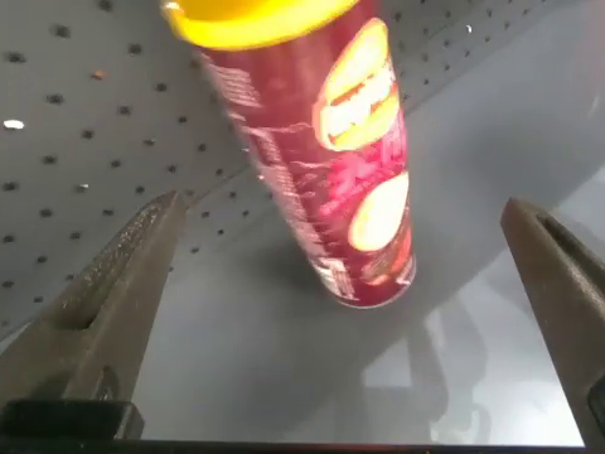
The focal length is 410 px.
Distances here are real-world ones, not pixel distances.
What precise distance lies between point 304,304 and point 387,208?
0.381 feet

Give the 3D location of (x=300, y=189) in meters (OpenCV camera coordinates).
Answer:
(-0.001, -0.016, 0.177)

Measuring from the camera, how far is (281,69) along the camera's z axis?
13.4cm

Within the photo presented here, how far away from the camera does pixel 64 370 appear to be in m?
0.070

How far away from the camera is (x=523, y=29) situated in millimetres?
417

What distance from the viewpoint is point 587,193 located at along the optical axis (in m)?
0.288

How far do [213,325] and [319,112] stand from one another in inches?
7.97

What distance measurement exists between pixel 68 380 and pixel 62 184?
202 millimetres

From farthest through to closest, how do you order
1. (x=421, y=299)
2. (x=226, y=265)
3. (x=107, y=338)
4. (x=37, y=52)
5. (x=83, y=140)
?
(x=226, y=265)
(x=421, y=299)
(x=83, y=140)
(x=37, y=52)
(x=107, y=338)

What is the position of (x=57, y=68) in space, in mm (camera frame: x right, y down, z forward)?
(-119, -77, 202)

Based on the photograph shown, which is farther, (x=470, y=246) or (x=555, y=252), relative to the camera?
(x=470, y=246)

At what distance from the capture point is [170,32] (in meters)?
0.221

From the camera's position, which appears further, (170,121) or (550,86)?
(550,86)

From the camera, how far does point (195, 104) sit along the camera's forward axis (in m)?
0.254

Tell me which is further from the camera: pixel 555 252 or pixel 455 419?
pixel 455 419

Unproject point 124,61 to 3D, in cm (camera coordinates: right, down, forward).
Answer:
(-9.3, -8.7, 21.7)

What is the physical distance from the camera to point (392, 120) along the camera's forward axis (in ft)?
0.577

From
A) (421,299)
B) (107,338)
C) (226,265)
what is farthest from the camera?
(226,265)

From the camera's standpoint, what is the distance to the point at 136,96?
0.232 metres

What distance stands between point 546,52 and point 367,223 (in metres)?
0.320

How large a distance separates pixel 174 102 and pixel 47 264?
130 mm

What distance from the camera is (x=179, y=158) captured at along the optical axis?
0.270 metres

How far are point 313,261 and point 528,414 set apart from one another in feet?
0.470
